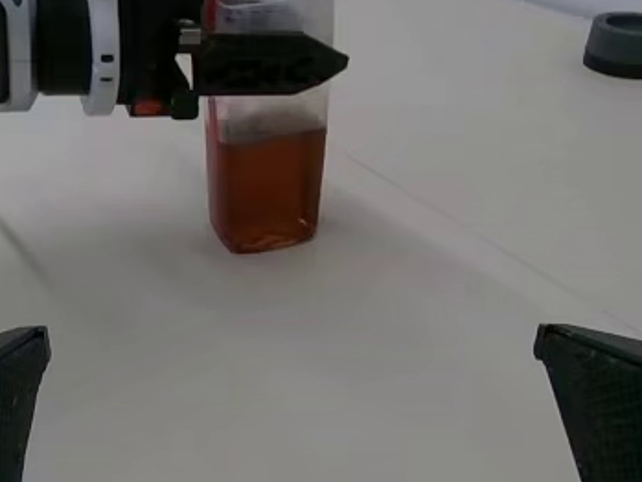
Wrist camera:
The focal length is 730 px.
**Question:** Depth reading at pixel (435, 188)? Report lengths in meters.
**Answer:** 0.455 meters

**Question:** How far away does the bottle near (267, 114) sit from the point where this was shot? Report lengths in meters.
**Answer:** 0.341 meters

**Question:** Which is nearer to us in this shot, pixel (63, 326) or pixel (574, 78)?
**Answer:** pixel (63, 326)

**Question:** Let me know the depth of pixel (309, 50). Report lengths in meters.
**Answer:** 0.328 meters

